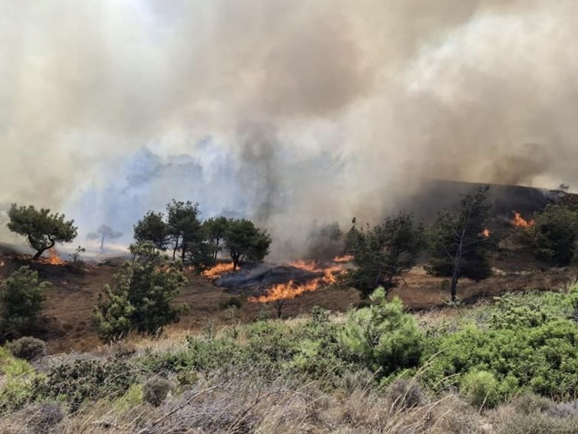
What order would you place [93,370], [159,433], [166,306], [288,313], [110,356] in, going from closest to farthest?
[159,433] < [93,370] < [110,356] < [166,306] < [288,313]

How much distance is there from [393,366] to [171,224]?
64.7 meters

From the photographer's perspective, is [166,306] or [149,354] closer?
[149,354]

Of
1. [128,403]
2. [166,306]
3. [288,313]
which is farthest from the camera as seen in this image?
[288,313]

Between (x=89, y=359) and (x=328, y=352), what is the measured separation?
368cm

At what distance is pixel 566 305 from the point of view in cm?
910

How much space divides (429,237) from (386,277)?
16.5ft

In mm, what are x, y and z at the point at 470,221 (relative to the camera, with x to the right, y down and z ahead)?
(13373, 366, 32463)

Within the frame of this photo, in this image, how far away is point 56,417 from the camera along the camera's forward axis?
4.25 meters

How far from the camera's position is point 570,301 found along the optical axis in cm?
917

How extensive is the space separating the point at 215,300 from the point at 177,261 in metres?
21.9

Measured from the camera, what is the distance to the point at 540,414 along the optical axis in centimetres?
403

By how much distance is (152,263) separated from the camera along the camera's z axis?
67.7ft

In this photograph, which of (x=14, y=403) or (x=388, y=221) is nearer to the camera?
(x=14, y=403)

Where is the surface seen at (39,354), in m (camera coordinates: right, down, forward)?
(-6.83, 3.75, 11.53)

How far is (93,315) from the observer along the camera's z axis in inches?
759

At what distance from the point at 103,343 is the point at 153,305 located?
9.74ft

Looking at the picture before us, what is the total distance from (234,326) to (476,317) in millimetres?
7478

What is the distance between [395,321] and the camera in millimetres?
6596

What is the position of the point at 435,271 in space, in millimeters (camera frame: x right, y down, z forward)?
(12204, 4564, 36606)

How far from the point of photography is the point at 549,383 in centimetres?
531

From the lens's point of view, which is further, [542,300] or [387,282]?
[387,282]

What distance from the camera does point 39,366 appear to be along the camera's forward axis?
9.05 m
